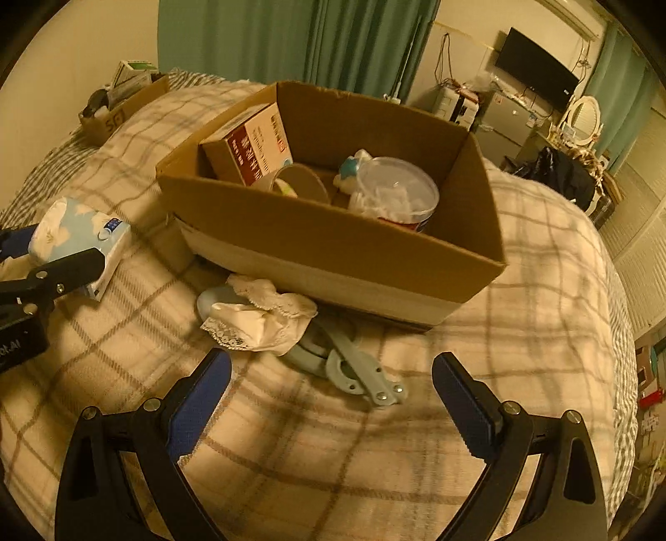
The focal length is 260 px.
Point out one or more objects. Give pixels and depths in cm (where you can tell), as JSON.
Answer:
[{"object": "box", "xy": [333, 250], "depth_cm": 13.5}, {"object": "crumpled white lace cloth", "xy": [258, 321]}]

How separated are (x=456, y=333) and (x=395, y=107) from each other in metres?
0.224

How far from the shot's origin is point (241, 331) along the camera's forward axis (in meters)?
0.146

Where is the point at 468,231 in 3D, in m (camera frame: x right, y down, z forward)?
(0.101, -0.036, 0.170)

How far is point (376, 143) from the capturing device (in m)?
0.252

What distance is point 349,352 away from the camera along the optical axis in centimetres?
17.6

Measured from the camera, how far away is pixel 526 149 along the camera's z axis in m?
1.373

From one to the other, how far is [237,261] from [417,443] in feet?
0.539

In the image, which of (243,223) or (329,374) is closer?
(243,223)

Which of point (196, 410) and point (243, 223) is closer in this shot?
point (196, 410)

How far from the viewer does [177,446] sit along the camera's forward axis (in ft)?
0.180

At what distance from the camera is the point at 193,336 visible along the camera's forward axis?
169 millimetres

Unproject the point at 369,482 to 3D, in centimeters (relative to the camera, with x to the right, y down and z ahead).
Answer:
(2.0, 11.0, 10.6)

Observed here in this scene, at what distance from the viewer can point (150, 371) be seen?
127 millimetres

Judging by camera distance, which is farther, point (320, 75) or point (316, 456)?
point (320, 75)

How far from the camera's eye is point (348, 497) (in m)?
0.099

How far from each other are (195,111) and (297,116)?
0.159 meters

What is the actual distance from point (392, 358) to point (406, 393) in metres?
0.032
